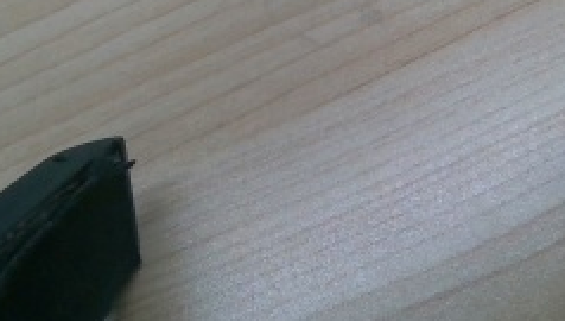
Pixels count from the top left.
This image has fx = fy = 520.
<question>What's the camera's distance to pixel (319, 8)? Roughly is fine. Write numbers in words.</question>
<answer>twelve centimetres</answer>
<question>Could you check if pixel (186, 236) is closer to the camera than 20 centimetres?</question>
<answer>yep</answer>
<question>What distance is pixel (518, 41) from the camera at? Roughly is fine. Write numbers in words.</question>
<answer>eleven centimetres</answer>
